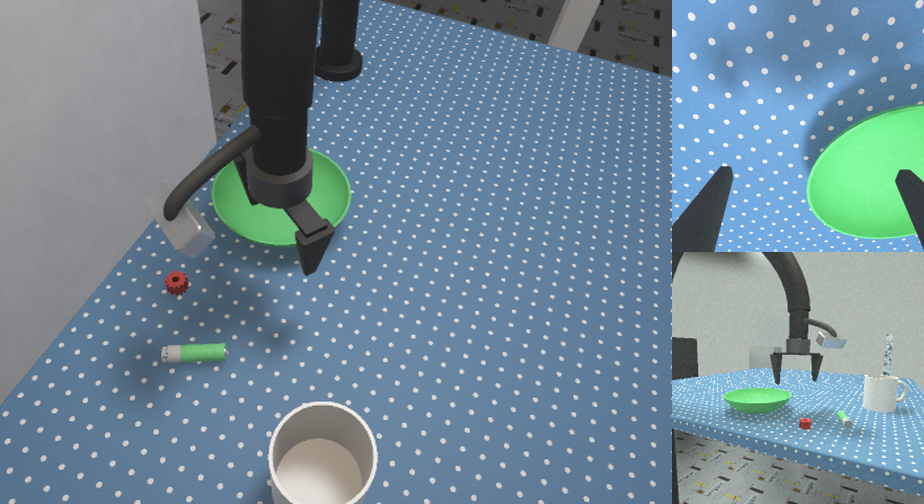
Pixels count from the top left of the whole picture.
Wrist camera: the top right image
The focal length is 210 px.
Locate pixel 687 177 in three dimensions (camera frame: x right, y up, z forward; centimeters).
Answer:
(-12.9, -6.1, 24.3)

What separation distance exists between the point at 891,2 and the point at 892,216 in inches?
8.95

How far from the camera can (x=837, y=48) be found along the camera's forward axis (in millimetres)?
167

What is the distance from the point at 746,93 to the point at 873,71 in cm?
11.2

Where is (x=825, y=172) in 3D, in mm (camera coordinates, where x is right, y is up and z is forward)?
(29, -48, 220)

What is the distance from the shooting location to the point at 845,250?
1.119 feet

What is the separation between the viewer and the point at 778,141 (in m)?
0.216

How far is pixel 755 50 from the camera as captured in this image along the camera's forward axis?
0.545 feet

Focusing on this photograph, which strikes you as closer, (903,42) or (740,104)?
(903,42)

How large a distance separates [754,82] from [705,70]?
0.136 ft

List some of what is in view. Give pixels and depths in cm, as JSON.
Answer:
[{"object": "bowl", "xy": [874, 164], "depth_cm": 23.1}]

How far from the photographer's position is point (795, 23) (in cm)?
15.6

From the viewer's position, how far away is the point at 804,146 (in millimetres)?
220

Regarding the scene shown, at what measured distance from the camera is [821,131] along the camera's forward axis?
0.690 ft

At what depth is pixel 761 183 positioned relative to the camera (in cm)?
25.0

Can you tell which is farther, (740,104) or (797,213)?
(797,213)

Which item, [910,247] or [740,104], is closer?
[740,104]

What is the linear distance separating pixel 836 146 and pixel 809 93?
58mm
